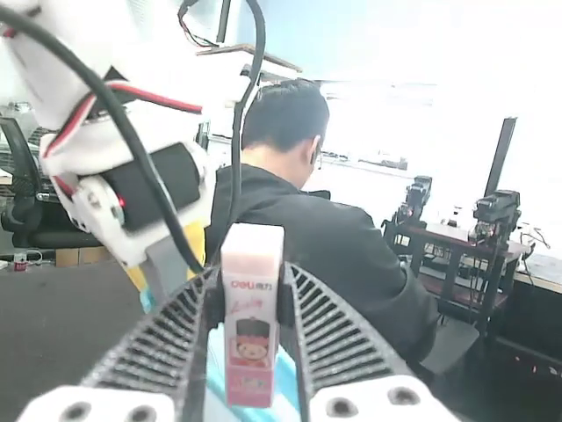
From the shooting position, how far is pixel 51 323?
45.3 centimetres

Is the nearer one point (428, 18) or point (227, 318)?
point (227, 318)

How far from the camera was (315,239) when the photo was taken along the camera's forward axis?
0.63m

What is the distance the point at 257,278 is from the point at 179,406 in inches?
2.10

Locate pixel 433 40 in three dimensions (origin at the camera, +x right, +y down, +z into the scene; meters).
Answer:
(0.845, -0.998, 2.319)

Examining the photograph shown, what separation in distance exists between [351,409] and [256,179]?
0.67 meters

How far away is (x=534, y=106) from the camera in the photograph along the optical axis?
2.04 metres

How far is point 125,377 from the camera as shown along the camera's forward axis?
80mm

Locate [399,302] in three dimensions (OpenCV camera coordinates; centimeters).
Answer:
(17.8, 14.8, 64.0)

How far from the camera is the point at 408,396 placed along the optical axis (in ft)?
0.25

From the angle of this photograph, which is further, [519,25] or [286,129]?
[519,25]

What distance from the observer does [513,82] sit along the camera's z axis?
210.3cm

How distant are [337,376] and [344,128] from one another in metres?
2.59

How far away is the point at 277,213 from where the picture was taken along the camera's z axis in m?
0.66

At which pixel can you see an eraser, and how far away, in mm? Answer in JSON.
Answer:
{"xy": [252, 343], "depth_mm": 135}

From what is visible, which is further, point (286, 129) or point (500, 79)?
point (500, 79)

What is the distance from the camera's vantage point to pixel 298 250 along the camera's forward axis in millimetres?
637

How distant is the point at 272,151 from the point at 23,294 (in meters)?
0.48
